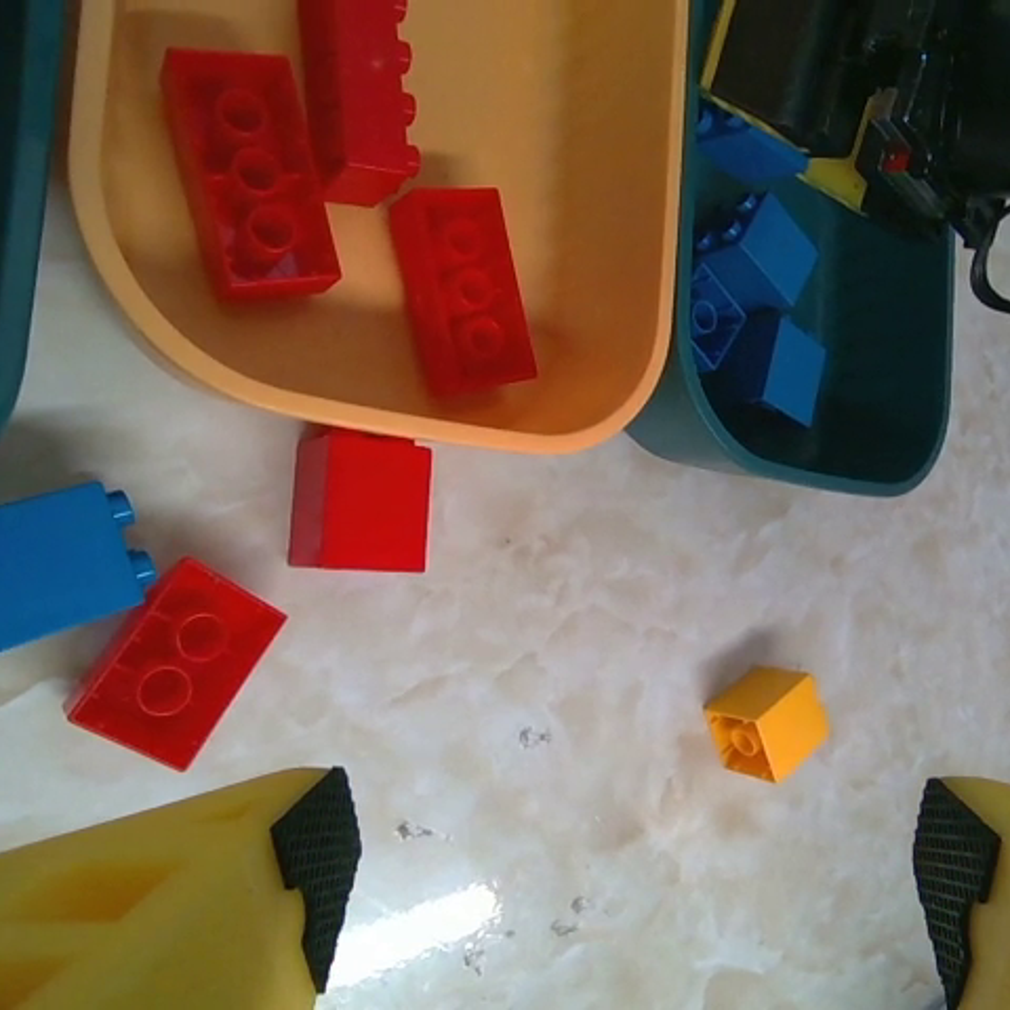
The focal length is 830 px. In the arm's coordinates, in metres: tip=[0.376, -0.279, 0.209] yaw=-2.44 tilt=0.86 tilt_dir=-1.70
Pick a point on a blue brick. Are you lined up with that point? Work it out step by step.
Blue brick: at (51, 562)
Where the gripper would land, going straight down: (226, 675)
Error right in the picture ≈ -0.042 m
Error up in the picture ≈ 0.030 m
Picture right, in the arm's axes = (cos(yaw), sin(yaw)) = (cos(-2.44), sin(-2.44)) = (-0.764, -0.645)
Picture up, in the arm's axes = (-sin(yaw), cos(yaw)) = (0.645, -0.764)
Move = error right × picture right + error up × picture up = -0.042 × (-0.764, -0.645) + 0.030 × (0.645, -0.764) = (0.051, 0.004) m
Goal = tip + move = (0.376, -0.279) + (0.051, 0.004) = (0.427, -0.275) m
Distance to move = √(0.051² + 0.004²) = 0.051 m
Lined up (within 0.02 m)? 0.051 ≥ 0.02, so no
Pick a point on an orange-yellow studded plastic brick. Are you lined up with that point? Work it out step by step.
Orange-yellow studded plastic brick: at (766, 720)
Where the gripper would land, going straight down: (226, 675)
Error right in the picture ≈ 0.205 m
Error up in the picture ≈ -0.030 m
Picture right, in the arm's axes = (cos(yaw), sin(yaw)) = (cos(-2.44), sin(-2.44)) = (-0.764, -0.645)
Picture up, in the arm's axes = (-sin(yaw), cos(yaw)) = (0.645, -0.764)
Move = error right × picture right + error up × picture up = 0.205 × (-0.764, -0.645) + (-0.030) × (0.645, -0.764) = (-0.176, -0.109) m
Goal = tip + move = (0.376, -0.279) + (-0.176, -0.109) = (0.200, -0.388) m
Distance to move = √((-0.176)² + (-0.109)²) = 0.207 m
Lined up (within 0.02 m)? 0.207 ≥ 0.02, so no
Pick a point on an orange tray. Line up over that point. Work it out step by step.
Orange tray: at (552, 99)
Where the gripper would land, going straight down: (226, 675)
Error right in the picture ≈ 0.105 m
Error up in the picture ≈ 0.207 m
Picture right, in the arm's axes = (cos(yaw), sin(yaw)) = (cos(-2.44), sin(-2.44)) = (-0.764, -0.645)
Picture up, in the arm's axes = (-sin(yaw), cos(yaw)) = (0.645, -0.764)
Move = error right × picture right + error up × picture up = 0.105 × (-0.764, -0.645) + 0.207 × (0.645, -0.764) = (0.053, -0.226) m
Goal = tip + move = (0.376, -0.279) + (0.053, -0.226) = (0.429, -0.505) m
Distance to move = √(0.053² + (-0.226)²) = 0.232 m
Lined up already (within 0.02 m)? 0.232 ≥ 0.02, so no
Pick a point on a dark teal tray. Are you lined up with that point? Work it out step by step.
Dark teal tray: at (876, 304)
Where the gripper would land, going straight down: (226, 675)
Error right in the picture ≈ 0.275 m
Error up in the picture ≈ 0.159 m
Picture right, in the arm's axes = (cos(yaw), sin(yaw)) = (cos(-2.44), sin(-2.44)) = (-0.764, -0.645)
Picture up, in the arm's axes = (-sin(yaw), cos(yaw)) = (0.645, -0.764)
Move = error right × picture right + error up × picture up = 0.275 × (-0.764, -0.645) + 0.159 × (0.645, -0.764) = (-0.108, -0.299) m
Goal = tip + move = (0.376, -0.279) + (-0.108, -0.299) = (0.268, -0.578) m
Distance to move = √((-0.108)² + (-0.299)²) = 0.318 m
Lined up (within 0.02 m)? 0.318 ≥ 0.02, so no
